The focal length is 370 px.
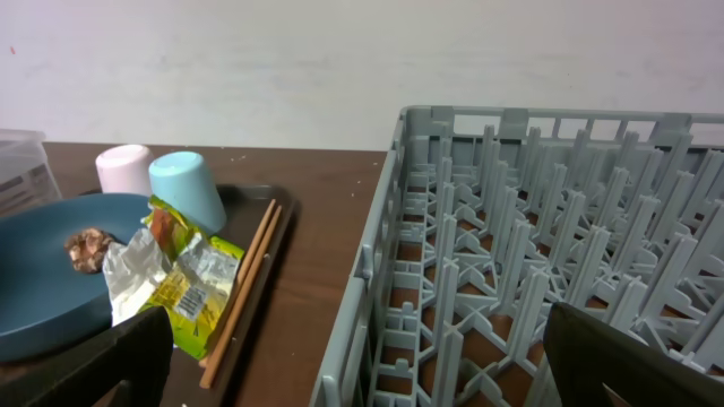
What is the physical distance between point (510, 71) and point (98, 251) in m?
0.550

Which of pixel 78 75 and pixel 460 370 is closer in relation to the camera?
pixel 460 370

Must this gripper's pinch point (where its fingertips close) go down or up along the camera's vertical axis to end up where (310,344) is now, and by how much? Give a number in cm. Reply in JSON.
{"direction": "down", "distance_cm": 7.7}

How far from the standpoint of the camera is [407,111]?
46.5cm

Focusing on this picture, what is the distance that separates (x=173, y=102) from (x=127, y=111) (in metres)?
0.098

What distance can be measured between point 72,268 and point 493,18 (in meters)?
0.576

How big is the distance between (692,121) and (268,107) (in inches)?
22.15

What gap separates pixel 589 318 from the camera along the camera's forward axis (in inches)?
3.14

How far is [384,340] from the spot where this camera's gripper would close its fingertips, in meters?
0.205

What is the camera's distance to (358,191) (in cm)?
49.4

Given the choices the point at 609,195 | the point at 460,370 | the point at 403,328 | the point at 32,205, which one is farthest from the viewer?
the point at 32,205

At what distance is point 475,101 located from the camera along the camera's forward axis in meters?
0.545

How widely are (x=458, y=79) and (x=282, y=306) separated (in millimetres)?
404

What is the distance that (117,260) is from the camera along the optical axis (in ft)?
0.876

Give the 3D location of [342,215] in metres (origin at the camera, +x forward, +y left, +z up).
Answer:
(0.445, 0.020, -0.016)

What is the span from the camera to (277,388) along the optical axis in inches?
10.11

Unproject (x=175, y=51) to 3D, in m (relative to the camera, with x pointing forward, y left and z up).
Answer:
(0.577, 0.289, 0.239)

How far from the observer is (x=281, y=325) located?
0.305 metres

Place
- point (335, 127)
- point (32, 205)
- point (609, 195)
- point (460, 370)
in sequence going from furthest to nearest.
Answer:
point (335, 127), point (32, 205), point (609, 195), point (460, 370)

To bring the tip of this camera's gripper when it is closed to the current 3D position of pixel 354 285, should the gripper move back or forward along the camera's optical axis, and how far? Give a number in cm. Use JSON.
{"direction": "forward", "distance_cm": 7.2}

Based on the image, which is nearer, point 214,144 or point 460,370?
point 460,370

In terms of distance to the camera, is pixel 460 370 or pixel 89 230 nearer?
pixel 460 370

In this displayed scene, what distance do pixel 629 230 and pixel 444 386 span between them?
0.225 meters

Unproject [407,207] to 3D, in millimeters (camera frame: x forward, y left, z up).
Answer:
(444, -59, -7)

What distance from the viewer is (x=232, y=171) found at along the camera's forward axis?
566mm

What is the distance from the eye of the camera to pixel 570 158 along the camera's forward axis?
42.7 cm

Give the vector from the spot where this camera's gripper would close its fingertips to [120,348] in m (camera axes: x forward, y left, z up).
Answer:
(-0.020, 0.049, 0.005)
